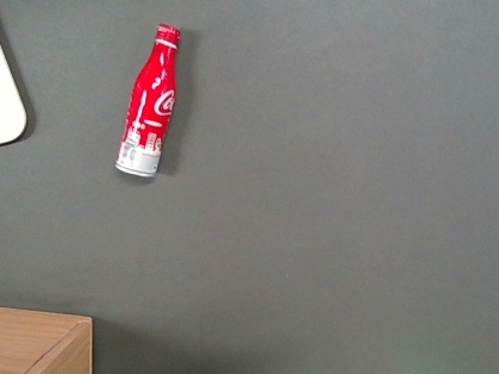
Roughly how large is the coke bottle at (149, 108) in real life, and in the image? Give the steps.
Actual size ~ 18.9 cm
Edges: (133, 174), (170, 26)
Size in pixels = sqrt((170 - 133)**2 + (174 - 26)**2) = 153 px
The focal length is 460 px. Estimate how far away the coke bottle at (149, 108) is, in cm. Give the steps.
Distance from the camera = focal length * actual size / size in pixels = 460 * 18.9 / 153 = 56.8 cm
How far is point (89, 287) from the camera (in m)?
0.667
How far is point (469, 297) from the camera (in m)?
0.694
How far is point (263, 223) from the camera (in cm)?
65.3
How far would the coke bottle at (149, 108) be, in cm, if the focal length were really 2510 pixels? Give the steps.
Distance from the camera = focal length * actual size / size in pixels = 2510 * 18.9 / 153 = 310.1 cm
